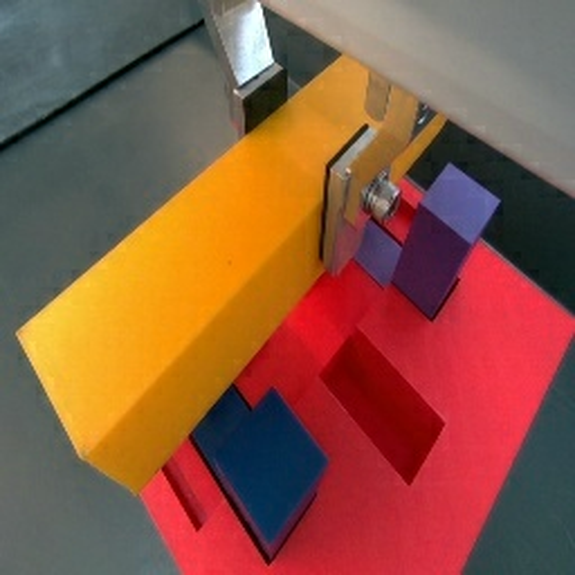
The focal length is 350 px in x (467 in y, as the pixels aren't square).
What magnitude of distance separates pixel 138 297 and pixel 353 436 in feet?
0.424

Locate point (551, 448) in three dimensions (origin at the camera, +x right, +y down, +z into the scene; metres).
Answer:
(0.182, 0.082, 0.234)

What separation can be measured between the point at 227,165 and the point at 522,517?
239 mm

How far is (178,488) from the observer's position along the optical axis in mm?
179

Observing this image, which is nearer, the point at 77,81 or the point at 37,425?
the point at 37,425

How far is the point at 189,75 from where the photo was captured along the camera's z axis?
40.3cm

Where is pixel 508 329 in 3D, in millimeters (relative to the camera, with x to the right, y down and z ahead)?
(136, 19, 208)

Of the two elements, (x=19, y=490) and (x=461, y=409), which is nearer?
(x=461, y=409)

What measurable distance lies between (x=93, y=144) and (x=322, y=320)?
0.284 m

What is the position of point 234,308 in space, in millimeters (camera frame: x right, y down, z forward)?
(-14, 5, 102)

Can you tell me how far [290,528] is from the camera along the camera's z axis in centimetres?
14.7

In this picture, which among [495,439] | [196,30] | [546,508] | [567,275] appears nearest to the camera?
[495,439]

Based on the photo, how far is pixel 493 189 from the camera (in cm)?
28.3

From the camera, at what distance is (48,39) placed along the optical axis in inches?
14.28

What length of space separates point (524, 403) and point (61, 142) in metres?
0.425

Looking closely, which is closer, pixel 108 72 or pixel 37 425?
pixel 37 425

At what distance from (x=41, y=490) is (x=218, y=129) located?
0.913 feet

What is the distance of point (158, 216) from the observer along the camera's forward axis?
11.0cm

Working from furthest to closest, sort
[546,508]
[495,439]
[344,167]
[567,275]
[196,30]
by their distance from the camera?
[196,30] > [567,275] > [546,508] > [495,439] > [344,167]

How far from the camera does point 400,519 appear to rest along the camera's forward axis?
0.167 m

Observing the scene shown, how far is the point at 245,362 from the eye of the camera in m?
0.124

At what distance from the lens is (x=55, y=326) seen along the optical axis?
9.2cm

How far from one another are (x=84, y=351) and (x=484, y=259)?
0.233m
